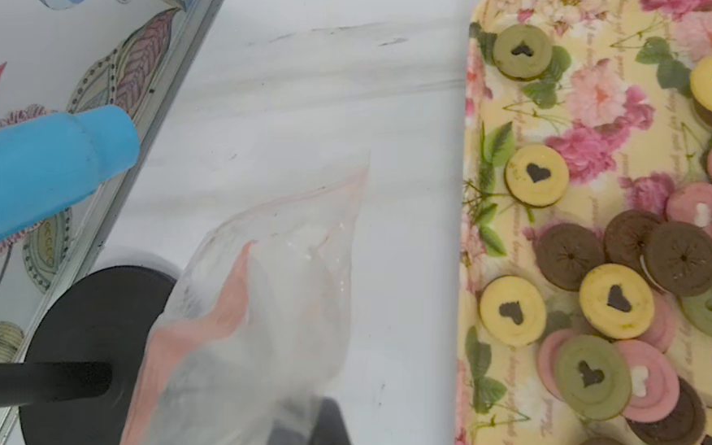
The range from the camera to the black stand at (x=89, y=382) is twenty-nine centimetres.
The depth of the surface at (x=550, y=268) is twenty-eight centimetres.
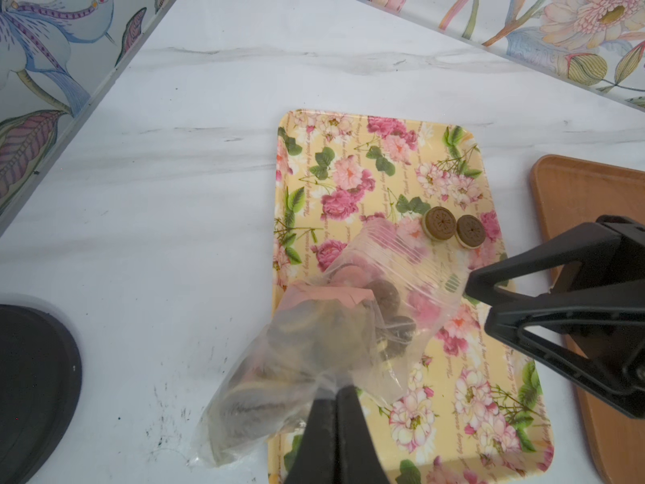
The range from the camera to the surface at (x=270, y=460) is seventeen centimetres.
The depth of the floral tray at (x=457, y=419) is twenty-one centimetres.
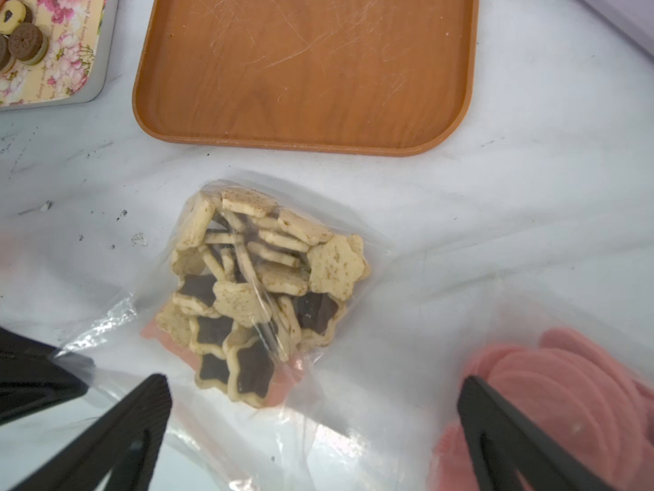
The range from the camera to the surface at (x=331, y=277) is fifteen centimetres.
The depth of the surface at (x=470, y=270) is sixteen centimetres.
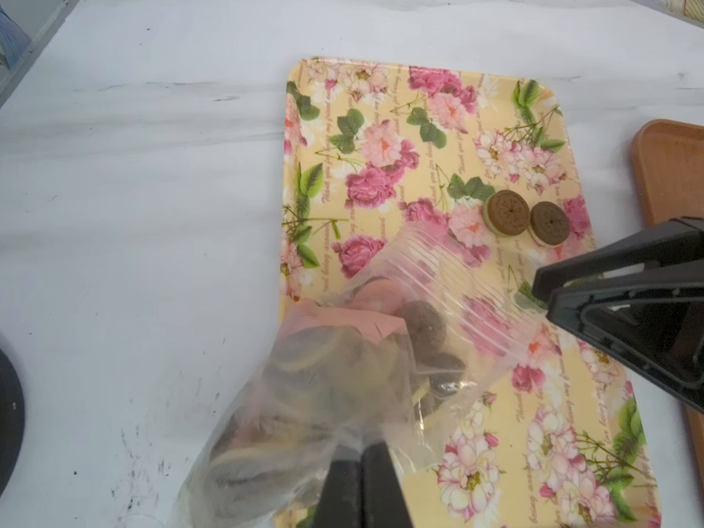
The range from the camera to the surface at (x=360, y=432) is nine centimetres.
The depth of the surface at (x=633, y=75) is thirty-two centimetres.
